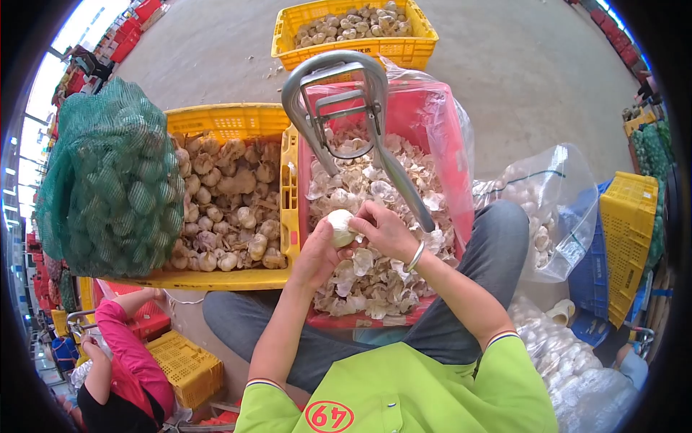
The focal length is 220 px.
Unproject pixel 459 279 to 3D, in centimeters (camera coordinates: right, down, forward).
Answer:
(17.5, 9.0, 29.6)

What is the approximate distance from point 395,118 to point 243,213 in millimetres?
499

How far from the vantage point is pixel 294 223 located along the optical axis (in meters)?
0.42

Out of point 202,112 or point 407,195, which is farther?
point 202,112

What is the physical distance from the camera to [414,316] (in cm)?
45.6

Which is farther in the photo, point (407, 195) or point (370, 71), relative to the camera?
point (407, 195)

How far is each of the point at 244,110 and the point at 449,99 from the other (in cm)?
52.2

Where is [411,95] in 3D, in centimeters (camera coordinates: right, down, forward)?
(18.5, -34.1, 52.3)

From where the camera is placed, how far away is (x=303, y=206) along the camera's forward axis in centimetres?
50.4

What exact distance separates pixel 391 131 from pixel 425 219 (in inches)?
15.36

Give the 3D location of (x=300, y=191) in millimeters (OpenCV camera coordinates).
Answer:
(-99, -64, 502)

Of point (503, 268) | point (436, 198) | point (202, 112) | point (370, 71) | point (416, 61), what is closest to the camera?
point (370, 71)

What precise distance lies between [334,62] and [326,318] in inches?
19.01

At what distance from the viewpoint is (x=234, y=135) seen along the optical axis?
0.53m

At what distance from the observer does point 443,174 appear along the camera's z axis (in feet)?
1.70

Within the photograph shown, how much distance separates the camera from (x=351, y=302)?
440 mm

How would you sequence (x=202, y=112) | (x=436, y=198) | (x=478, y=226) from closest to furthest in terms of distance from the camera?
1. (x=478, y=226)
2. (x=202, y=112)
3. (x=436, y=198)

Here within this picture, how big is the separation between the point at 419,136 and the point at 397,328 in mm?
530

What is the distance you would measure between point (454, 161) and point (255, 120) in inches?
19.57

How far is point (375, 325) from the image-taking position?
46.7 centimetres

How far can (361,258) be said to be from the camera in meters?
0.46

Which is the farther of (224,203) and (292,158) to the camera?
(224,203)

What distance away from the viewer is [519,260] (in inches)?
10.95
